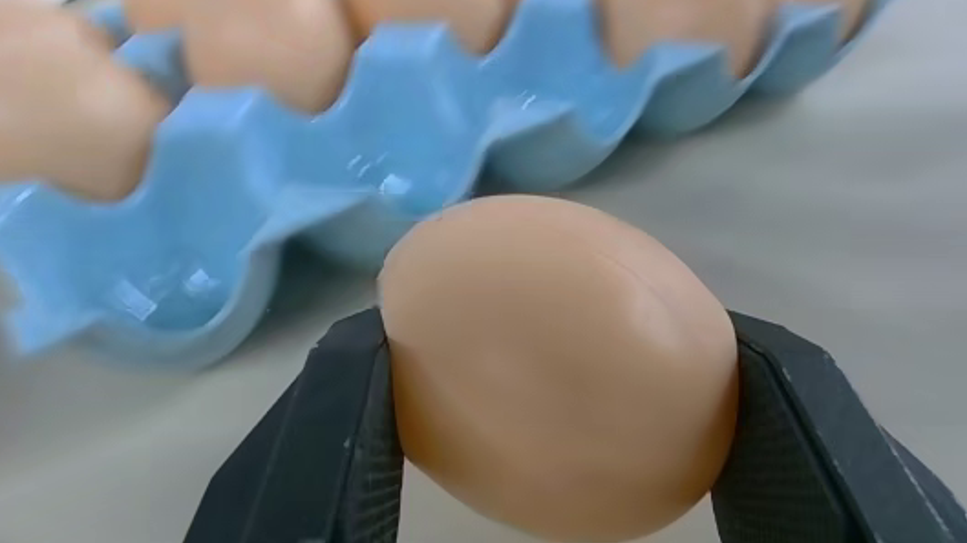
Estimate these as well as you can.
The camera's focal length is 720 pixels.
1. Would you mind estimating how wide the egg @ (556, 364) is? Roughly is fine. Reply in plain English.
The egg @ (556, 364) has a width of 4 centimeters.
